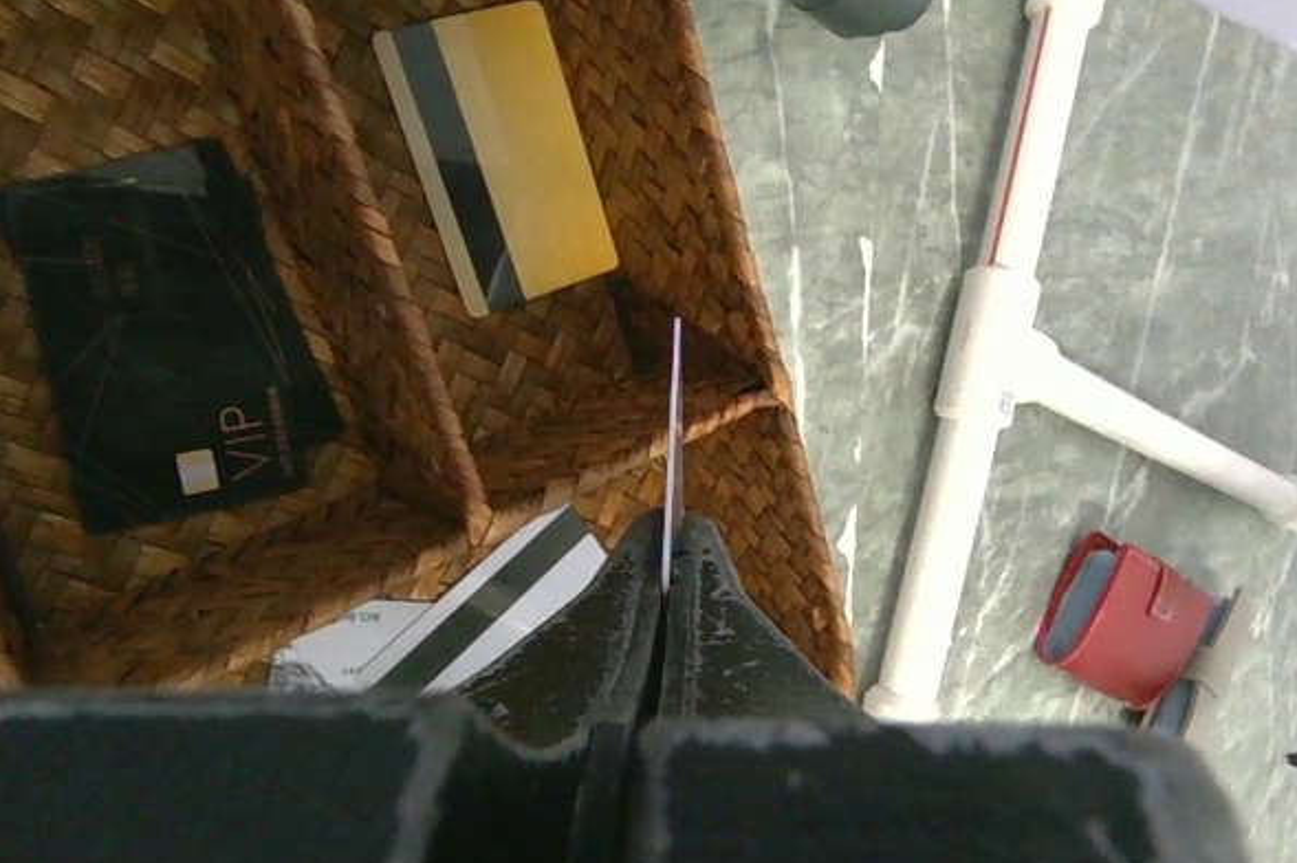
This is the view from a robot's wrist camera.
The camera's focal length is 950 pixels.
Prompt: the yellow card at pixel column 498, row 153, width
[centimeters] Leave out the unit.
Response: 5.2

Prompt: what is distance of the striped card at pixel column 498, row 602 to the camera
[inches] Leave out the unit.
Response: 12.0

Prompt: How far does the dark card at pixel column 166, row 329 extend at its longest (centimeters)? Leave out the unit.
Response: 9.2

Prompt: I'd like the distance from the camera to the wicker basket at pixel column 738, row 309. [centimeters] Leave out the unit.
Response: 27.0

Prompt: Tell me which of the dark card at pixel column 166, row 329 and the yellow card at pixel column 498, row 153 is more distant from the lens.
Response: yellow card

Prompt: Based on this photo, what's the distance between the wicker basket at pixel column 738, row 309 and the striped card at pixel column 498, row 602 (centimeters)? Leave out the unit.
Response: 12.3

